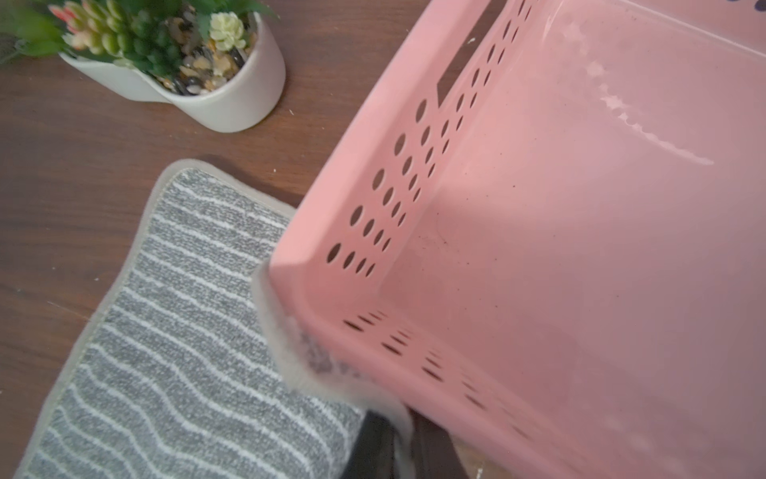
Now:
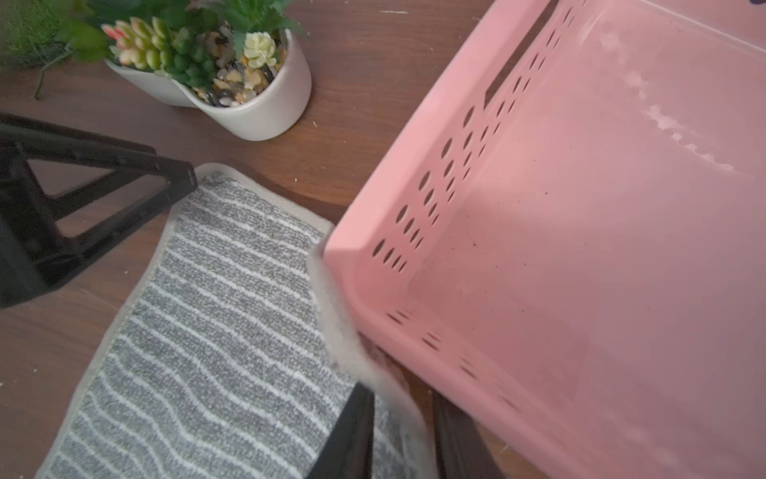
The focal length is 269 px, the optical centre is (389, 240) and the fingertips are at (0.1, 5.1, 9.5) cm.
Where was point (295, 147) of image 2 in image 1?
[272, 137]
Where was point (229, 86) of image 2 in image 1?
[196, 73]
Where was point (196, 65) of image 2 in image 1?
[159, 50]
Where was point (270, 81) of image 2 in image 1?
[241, 66]
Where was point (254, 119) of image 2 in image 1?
[226, 108]
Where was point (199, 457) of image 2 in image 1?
[180, 469]
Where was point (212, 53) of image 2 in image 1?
[176, 40]
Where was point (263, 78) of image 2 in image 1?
[232, 63]
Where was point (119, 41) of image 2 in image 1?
[69, 22]
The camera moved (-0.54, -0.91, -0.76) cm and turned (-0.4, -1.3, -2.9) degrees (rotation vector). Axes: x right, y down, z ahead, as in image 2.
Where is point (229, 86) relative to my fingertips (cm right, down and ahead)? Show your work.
Same point in image 1: (196, 73)
Lens distortion: small
With the camera's turn undone = (196, 73) rotated by (0.4, 1.3, 2.9) degrees = (213, 64)
Parallax in y = 64 - 86 = -22 px
Pixels from centre = 64 - 240 = -176 px
Depth = (focal length × move down - pixels from centre × move ahead) / parallax = (269 × (-0.91) - (-176) × (-0.76)) / (-22) = (-244.79 - 133.76) / (-22) = -378.55 / (-22) = 17.2 cm
Right of the camera ≈ -10.4 cm
Down from the camera ≈ -9.3 cm
From the fingertips = (right, down, depth) - fingertips = (-10.4, -9.3, 17.2) - (0.1, 5.1, 9.5) = (-10.5, -14.4, 7.7) cm
Would the fingertips close on that exact spot? no
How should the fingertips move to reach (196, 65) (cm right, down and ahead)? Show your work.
Same point in image 1: (159, 50)
Lens distortion: small
With the camera's turn undone = (159, 50) rotated by (0.4, 1.3, 2.9) degrees = (178, 40)
Parallax in y = 40 - 65 = -25 px
Pixels from centre = 40 - 240 = -200 px
Depth = (focal length × move down - pixels from centre × move ahead) / parallax = (269 × (-0.91) - (-200) × (-0.76)) / (-25) = (-244.79 - 152) / (-25) = -396.79 / (-25) = 15.9 cm
Right of the camera ≈ -11.5 cm
Down from the camera ≈ -9.7 cm
From the fingertips = (right, down, depth) - fingertips = (-11.5, -9.7, 15.9) - (0.1, 5.1, 9.5) = (-11.6, -14.8, 6.4) cm
Would the fingertips close on that exact spot? no
